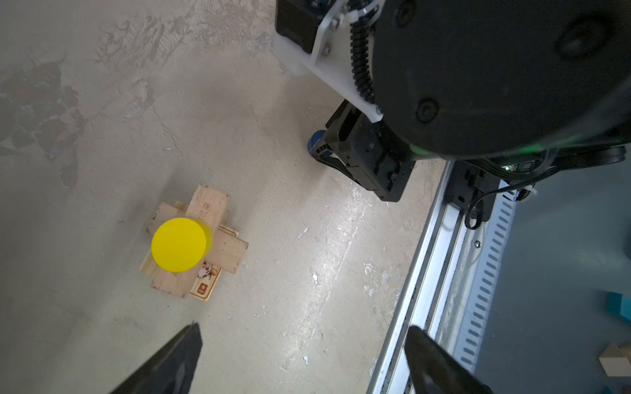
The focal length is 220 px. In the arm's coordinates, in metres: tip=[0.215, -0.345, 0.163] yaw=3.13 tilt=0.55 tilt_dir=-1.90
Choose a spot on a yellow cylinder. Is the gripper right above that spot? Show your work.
Yellow cylinder: at (182, 238)
Going straight down, the gripper lands at: (274, 247)
Error right in the image ~ -0.061 m
Error up in the image ~ 0.025 m
Image right, in the arm's axes = (cos(yaw), sin(yaw)) = (cos(3.13), sin(3.13)) = (-1.000, 0.012)
Image up, in the arm's axes = (-sin(yaw), cos(yaw)) = (-0.012, -1.000)
Move = error right * image right + error up * image up = -0.061 * (-1.000, 0.012) + 0.025 * (-0.012, -1.000) = (0.061, -0.026) m
Goal = tip + move = (0.215, -0.345) + (0.061, -0.026) = (0.276, -0.371) m
Distance to move = sqrt(0.061**2 + (-0.026)**2) = 0.066 m
Lined up (within 0.02 m)? 0.066 >= 0.02, so no
